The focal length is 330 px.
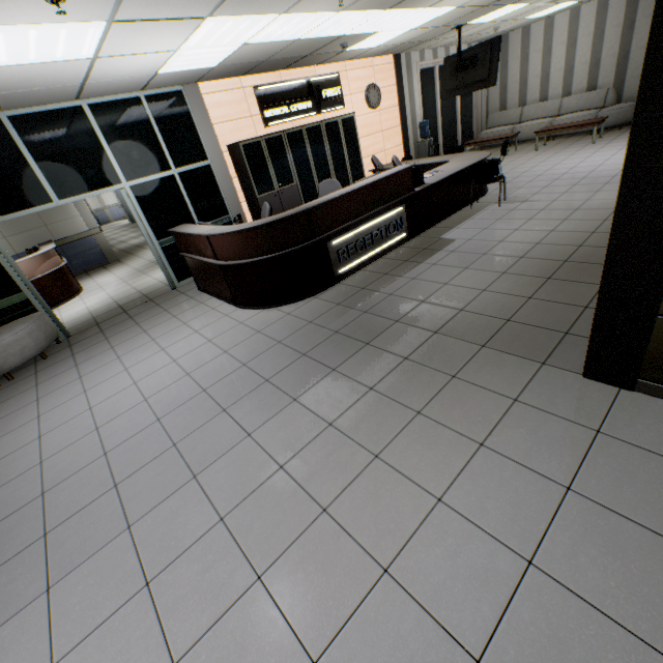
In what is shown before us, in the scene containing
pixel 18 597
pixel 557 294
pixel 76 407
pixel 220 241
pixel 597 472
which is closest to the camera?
pixel 597 472

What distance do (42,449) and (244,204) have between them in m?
5.78

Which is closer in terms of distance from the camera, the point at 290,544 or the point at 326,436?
the point at 290,544

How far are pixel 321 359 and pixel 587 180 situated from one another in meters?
6.75

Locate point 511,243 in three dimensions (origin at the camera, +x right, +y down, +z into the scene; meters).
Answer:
(2.62, -1.27, 4.82)

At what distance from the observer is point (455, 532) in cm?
181

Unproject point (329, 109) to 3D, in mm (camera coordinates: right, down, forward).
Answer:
(-38, -5436, 8109)

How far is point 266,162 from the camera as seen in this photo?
22.6 feet

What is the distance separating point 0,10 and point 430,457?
14.7ft

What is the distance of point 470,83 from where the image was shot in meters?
7.66

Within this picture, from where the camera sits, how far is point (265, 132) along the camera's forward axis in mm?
7277

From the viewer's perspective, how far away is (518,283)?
3.86 meters

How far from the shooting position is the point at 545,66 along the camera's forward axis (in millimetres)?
10734

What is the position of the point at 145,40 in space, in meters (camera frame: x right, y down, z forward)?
(-2.07, -3.23, 3.69)

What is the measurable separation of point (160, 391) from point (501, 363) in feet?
11.5

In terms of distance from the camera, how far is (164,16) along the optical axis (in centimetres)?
324

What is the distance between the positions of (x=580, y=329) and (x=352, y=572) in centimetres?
273

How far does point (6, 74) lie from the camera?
3.55 metres

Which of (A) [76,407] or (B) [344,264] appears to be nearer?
(A) [76,407]

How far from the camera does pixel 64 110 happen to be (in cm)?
516

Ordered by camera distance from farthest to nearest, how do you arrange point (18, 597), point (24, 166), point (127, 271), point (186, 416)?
point (127, 271) > point (24, 166) > point (186, 416) > point (18, 597)

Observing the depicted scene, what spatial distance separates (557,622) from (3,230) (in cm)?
1338

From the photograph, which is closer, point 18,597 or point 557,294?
point 18,597
